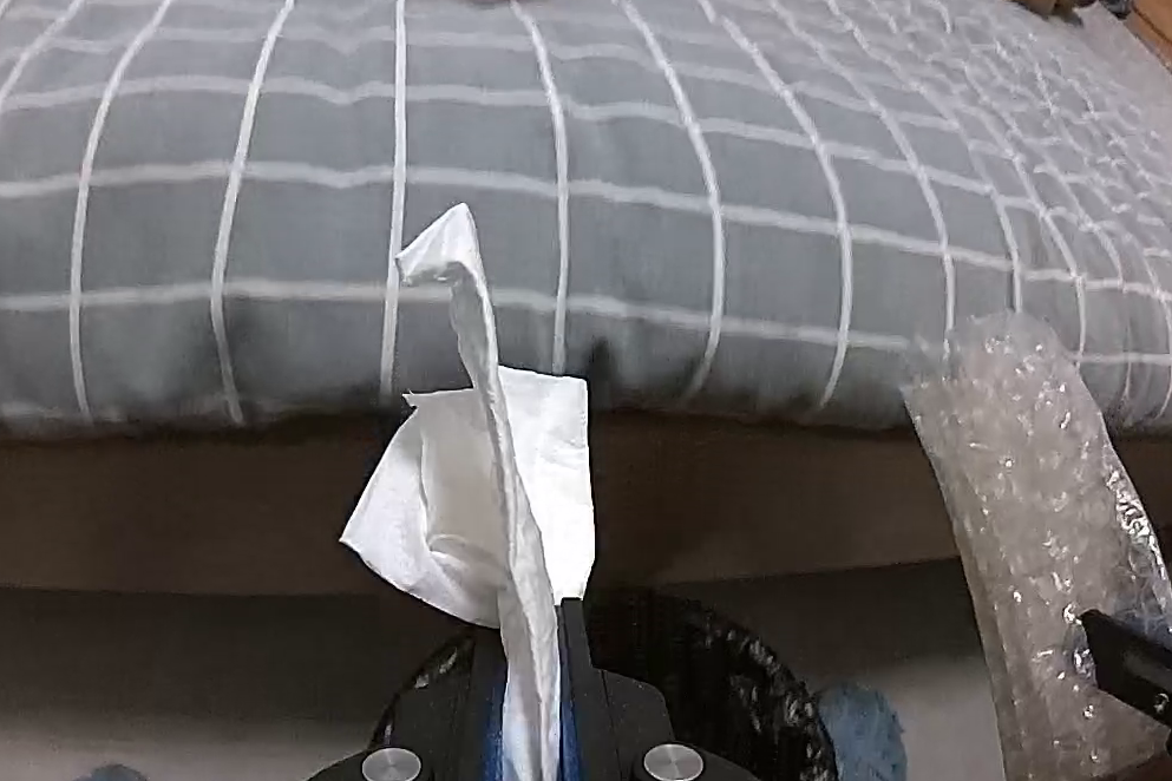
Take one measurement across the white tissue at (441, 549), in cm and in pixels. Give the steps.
Actual span ≈ 4.4 cm
Opposite edges: (341, 537), (591, 569)
Apparent span = √((591 − 341)² + (569 − 537)²) = 252 px
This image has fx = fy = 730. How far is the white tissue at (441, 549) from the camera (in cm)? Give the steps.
Distance = focal length × actual span ÷ apparent span = 730 × 4.4 ÷ 252 = 12.7 cm
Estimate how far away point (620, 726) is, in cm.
8.5
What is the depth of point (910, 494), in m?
0.360
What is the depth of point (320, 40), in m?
0.217
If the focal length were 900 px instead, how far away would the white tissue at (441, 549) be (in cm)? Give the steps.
Distance = focal length × actual span ÷ apparent span = 900 × 4.4 ÷ 252 = 15.7 cm
